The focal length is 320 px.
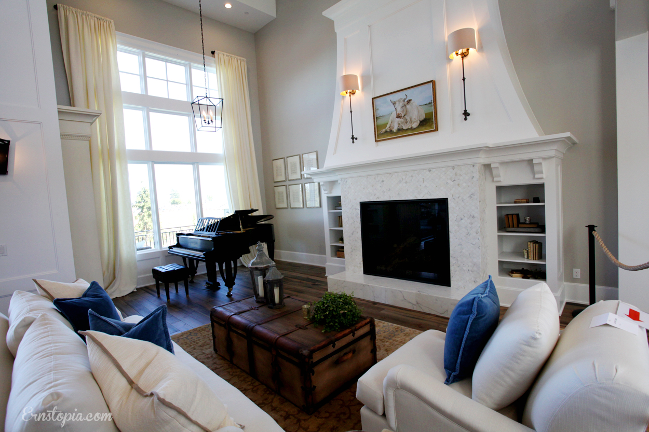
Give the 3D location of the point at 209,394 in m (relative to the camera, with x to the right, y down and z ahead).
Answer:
(-0.37, 0.58, 1.02)

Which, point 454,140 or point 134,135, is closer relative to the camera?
point 454,140

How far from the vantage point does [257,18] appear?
6586mm

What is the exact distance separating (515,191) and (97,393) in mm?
4298

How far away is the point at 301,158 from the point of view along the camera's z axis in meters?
6.41

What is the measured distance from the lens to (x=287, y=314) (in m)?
2.50

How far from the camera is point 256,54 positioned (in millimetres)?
7148

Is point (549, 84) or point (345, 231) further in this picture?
point (345, 231)

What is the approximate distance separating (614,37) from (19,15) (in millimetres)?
6000

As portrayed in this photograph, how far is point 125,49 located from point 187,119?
4.70 feet

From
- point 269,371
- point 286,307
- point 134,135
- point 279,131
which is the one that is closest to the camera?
point 269,371

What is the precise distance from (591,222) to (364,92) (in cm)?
323

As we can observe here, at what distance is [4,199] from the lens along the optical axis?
3078mm

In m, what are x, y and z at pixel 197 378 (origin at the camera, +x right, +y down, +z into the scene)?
(-0.42, 0.54, 1.04)

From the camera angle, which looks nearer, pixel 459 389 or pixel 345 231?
pixel 459 389

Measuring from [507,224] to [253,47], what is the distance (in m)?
6.40

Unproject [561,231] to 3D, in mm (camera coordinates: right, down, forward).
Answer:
(2664, 175, 3541)

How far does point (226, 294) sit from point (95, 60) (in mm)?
4150

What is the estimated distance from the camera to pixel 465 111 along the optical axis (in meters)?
3.70

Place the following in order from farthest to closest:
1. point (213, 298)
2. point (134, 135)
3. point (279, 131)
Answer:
1. point (279, 131)
2. point (134, 135)
3. point (213, 298)

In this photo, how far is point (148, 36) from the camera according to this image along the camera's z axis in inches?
220

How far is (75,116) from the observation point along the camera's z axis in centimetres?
379

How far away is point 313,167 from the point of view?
6168 mm
